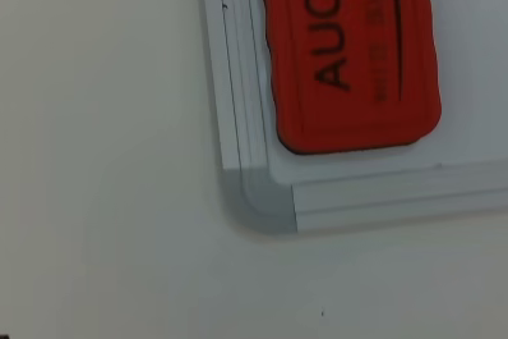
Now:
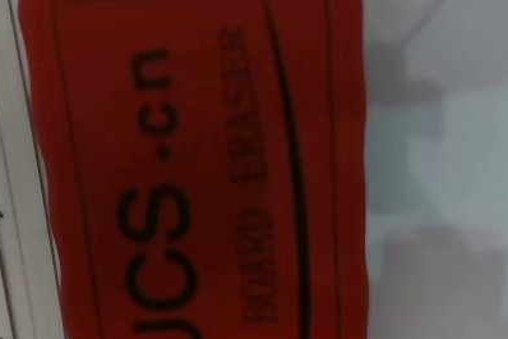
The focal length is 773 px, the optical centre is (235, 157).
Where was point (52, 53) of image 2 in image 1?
out of view
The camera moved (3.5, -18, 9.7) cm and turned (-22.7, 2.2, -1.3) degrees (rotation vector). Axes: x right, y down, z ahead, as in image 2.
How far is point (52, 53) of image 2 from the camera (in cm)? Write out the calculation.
In image 1: out of view, so can't triangulate
Depth by eye ≈ 12.9 cm
